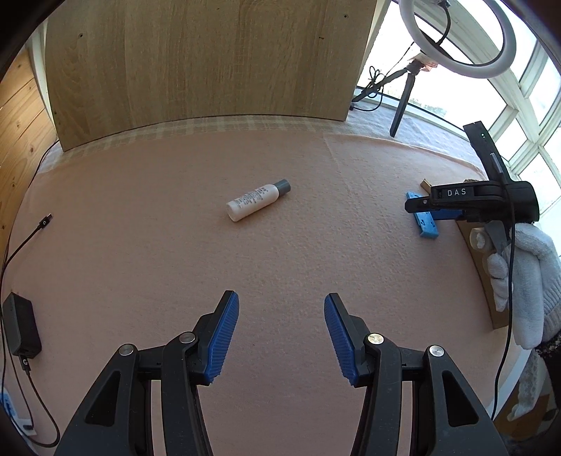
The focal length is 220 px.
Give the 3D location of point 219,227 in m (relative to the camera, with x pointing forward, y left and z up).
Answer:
(0.206, 0.061, 0.012)

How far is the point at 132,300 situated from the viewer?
0.509ft

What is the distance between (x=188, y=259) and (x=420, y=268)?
0.262 metres

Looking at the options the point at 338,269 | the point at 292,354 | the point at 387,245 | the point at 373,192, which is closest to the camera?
the point at 292,354

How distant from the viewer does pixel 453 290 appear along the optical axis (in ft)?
0.726

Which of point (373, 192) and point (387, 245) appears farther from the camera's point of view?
point (373, 192)

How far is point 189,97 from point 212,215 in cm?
21.1

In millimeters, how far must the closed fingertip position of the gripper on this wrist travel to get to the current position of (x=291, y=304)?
58

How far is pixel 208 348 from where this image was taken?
7.2 cm

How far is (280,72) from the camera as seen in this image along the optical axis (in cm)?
26.0

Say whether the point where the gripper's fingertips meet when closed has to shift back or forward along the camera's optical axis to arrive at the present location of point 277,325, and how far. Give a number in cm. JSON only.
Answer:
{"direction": "forward", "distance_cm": 4.2}

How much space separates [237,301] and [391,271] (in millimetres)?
178

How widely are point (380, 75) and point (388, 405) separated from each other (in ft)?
1.781

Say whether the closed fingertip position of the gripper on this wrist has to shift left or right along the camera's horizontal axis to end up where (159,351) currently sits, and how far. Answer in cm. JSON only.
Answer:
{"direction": "left", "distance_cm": 4.9}

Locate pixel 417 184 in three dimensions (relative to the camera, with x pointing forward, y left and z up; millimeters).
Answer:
(306, -230, 94)

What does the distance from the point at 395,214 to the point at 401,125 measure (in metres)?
0.337

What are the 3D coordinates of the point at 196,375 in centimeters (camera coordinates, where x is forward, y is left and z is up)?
(6.1, 3.0, -4.8)

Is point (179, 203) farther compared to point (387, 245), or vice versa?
point (387, 245)

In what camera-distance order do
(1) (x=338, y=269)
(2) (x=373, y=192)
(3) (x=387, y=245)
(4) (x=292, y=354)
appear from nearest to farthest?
1. (4) (x=292, y=354)
2. (1) (x=338, y=269)
3. (3) (x=387, y=245)
4. (2) (x=373, y=192)

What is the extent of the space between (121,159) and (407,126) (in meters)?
0.620

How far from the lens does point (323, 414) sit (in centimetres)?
13.8

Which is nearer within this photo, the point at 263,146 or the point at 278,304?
the point at 278,304

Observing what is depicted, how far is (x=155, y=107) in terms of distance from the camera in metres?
0.248

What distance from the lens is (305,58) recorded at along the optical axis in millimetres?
247

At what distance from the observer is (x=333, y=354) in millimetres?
167

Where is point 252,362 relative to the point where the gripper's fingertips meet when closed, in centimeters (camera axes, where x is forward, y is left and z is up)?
(2.4, 2.4, -6.5)

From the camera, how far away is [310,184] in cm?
25.4
